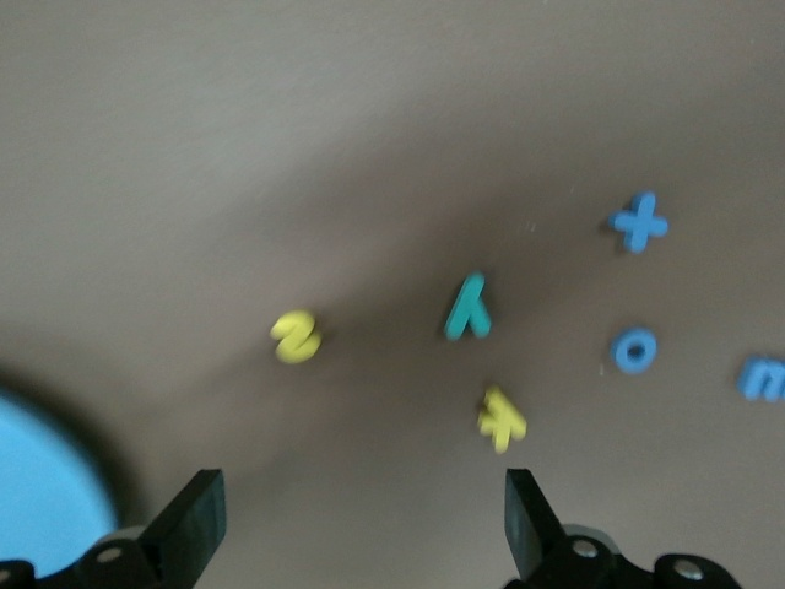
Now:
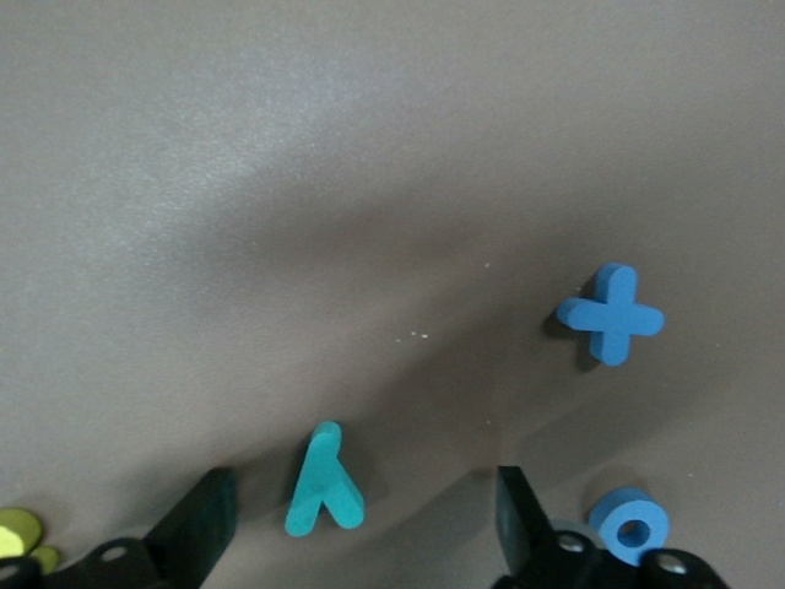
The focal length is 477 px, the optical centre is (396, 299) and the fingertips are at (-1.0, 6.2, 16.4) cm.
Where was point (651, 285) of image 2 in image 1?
[663, 205]
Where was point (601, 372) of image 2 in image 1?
[629, 256]
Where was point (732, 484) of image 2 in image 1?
[696, 327]
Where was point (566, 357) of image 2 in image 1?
[609, 246]
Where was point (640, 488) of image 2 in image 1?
[643, 326]
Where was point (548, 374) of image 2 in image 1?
[599, 255]
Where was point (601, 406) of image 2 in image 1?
[626, 277]
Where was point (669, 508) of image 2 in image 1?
[658, 337]
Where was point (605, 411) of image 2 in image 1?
[628, 280]
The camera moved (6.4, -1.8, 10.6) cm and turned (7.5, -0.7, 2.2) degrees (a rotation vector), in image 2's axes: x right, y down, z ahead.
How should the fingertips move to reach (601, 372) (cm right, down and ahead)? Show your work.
In image 1: (629, 256)
Lens distortion: small
Corrected for the turn = (629, 256) rotated by (-7.5, 0.7, -2.2) degrees = (635, 309)
Shift in y = 309 - 372 = -63 px
Pixels from centre = 309 - 299 = 10 px
Depth = (focal length * move down - pixels from centre * move ahead) / shift = (477 * (-1.8) - 10 * 10.6) / (-63) = (-858.6 - 106) / (-63) = -964.6 / (-63) = 15.3 cm
Right of the camera = (x - centre x) * depth / focal length = (601 - 396) * 15.3 / 477 = 6.6 cm
Down from the camera = (y - centre y) * depth / focal length = (372 - 299) * 15.3 / 477 = 2.3 cm
From the fingertips = (right, down, depth) - fingertips = (6.6, 2.3, 15.3) - (-1.0, 6.2, 16.4) = (7.6, -3.9, -1.1) cm
Between the fingers? no
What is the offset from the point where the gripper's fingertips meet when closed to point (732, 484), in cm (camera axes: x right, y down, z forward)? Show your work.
In image 1: (696, 327)
Lens distortion: small
Corrected for the turn = (696, 327) rotated by (-7.5, 0.7, -2.2) degrees = (711, 379)
Shift in y = 379 - 484 = -105 px
Pixels from centre = 379 - 299 = 80 px
Depth = (focal length * move down - pixels from centre * move ahead) / shift = (477 * (-1.8) - 80 * 10.6) / (-105) = (-858.6 - 848) / (-105) = -1706.6 / (-105) = 16.3 cm
Right of the camera = (x - centre x) * depth / focal length = (732 - 396) * 16.3 / 477 = 11.5 cm
Down from the camera = (y - centre y) * depth / focal length = (484 - 299) * 16.3 / 477 = 6.3 cm
From the fingertips = (right, down, depth) - fingertips = (11.5, 6.3, 16.3) - (-1.0, 6.2, 16.4) = (12.5, 0.1, -0.1) cm
Between the fingers? no
